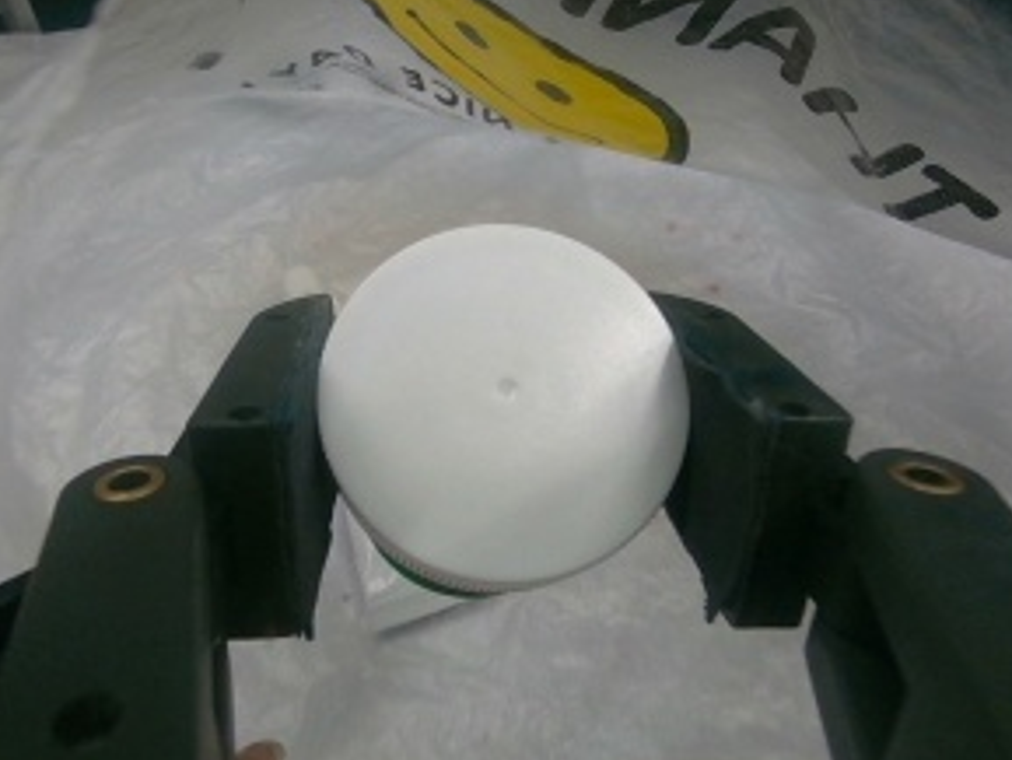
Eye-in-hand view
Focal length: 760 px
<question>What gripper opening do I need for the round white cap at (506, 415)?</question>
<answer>About 0.037 m.</answer>
